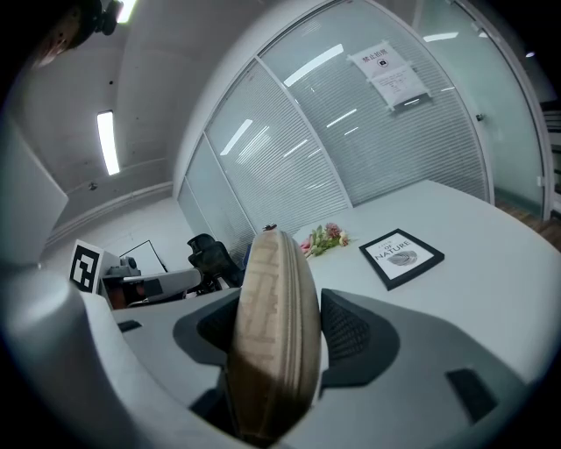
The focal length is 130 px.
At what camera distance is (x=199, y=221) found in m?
2.39

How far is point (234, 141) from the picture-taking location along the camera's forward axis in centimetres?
119.0

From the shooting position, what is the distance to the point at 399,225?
0.38 meters

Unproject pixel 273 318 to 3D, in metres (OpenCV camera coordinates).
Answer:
(-0.007, 0.057, 0.071)

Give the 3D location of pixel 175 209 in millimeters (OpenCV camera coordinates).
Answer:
(-2668, -410, 2713)

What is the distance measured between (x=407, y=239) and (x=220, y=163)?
69.79 inches

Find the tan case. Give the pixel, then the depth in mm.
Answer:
[272,333], 66 mm

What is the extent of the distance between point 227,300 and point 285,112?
3.942 ft

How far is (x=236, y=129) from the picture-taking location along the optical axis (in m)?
1.12

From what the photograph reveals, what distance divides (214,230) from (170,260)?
1.47 meters

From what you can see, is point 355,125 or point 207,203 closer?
point 355,125

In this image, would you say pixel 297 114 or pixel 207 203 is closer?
pixel 297 114

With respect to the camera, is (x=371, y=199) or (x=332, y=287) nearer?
(x=332, y=287)

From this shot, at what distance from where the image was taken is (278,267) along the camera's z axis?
3.80 inches

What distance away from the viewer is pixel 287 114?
0.84m

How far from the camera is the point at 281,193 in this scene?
1158mm

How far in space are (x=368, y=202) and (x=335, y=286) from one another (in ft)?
2.43

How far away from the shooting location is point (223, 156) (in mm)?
1345
